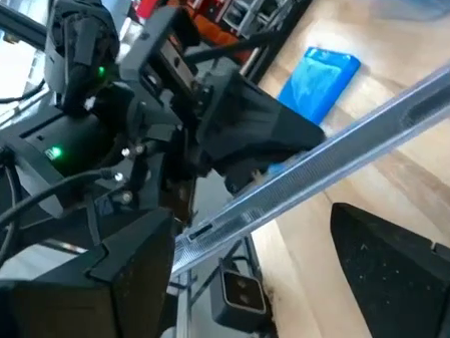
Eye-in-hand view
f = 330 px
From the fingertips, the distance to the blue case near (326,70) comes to 0.34 meters.
